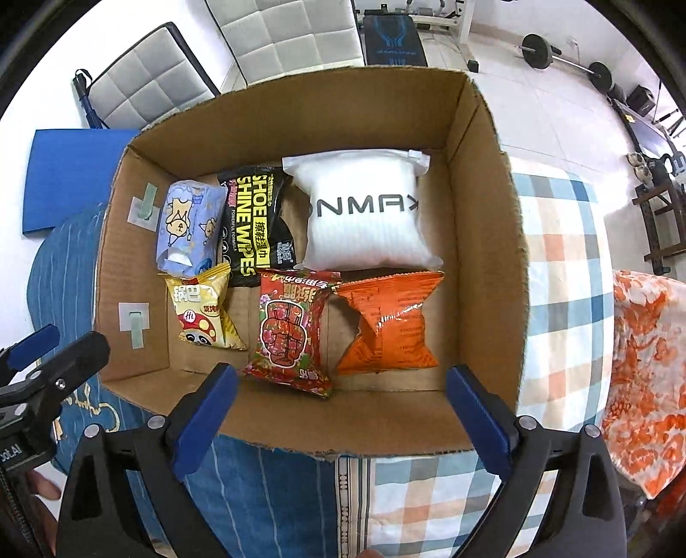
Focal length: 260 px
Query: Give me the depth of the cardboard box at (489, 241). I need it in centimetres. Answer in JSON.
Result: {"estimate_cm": 17.1}
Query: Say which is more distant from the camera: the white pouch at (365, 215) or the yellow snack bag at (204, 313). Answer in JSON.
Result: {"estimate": "yellow snack bag"}
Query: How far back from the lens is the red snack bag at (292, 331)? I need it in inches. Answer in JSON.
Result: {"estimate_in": 8.9}
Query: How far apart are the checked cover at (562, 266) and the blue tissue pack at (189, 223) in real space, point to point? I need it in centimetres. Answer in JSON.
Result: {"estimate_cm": 38.8}
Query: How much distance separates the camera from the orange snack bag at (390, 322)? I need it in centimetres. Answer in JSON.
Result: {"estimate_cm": 19.7}
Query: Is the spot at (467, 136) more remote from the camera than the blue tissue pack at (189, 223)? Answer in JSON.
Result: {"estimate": false}
